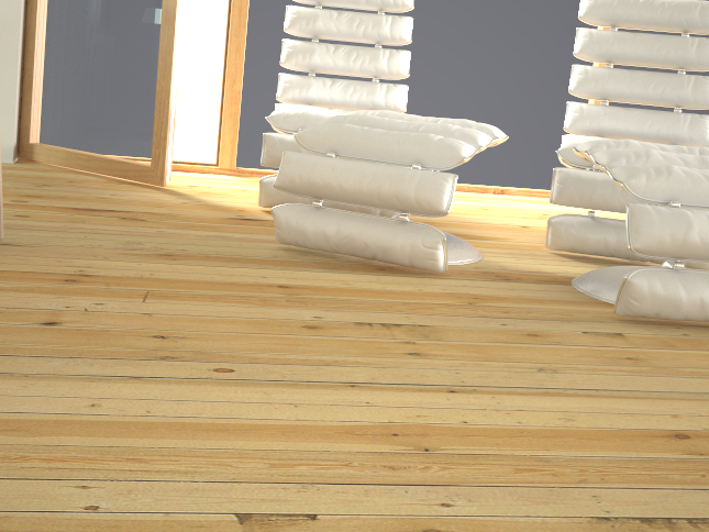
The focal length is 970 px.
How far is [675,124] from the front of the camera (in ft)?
12.2

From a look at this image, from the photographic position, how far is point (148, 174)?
4.01m

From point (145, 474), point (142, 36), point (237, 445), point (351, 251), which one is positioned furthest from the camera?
point (142, 36)

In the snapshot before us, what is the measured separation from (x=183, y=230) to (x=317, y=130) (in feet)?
1.83

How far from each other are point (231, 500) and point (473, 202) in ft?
11.0

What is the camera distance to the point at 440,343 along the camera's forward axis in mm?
2138

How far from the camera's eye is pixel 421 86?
479cm

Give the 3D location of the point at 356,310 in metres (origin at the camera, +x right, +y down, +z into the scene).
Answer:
(0.00, 0.10, 2.35)

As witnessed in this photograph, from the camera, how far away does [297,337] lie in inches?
81.5

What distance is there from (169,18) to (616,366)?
250 cm

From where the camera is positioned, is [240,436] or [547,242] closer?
[240,436]

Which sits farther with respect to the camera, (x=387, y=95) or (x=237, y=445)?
(x=387, y=95)

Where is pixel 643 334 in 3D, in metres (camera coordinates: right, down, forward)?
(0.70, 0.16, 2.39)

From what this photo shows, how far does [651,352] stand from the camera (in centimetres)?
224

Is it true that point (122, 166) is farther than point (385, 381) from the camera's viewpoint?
Yes

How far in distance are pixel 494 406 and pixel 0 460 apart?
84 cm

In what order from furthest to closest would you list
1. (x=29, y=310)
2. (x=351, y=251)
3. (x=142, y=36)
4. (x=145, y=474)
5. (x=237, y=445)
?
(x=142, y=36)
(x=351, y=251)
(x=29, y=310)
(x=237, y=445)
(x=145, y=474)

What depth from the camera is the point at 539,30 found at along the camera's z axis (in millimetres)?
4840

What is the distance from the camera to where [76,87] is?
4.23 m

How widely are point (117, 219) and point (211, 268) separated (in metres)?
0.74

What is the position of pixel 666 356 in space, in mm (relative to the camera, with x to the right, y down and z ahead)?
(697, 200, 2212)

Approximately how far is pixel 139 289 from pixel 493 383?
0.91 metres

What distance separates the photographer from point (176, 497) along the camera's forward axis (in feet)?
4.26
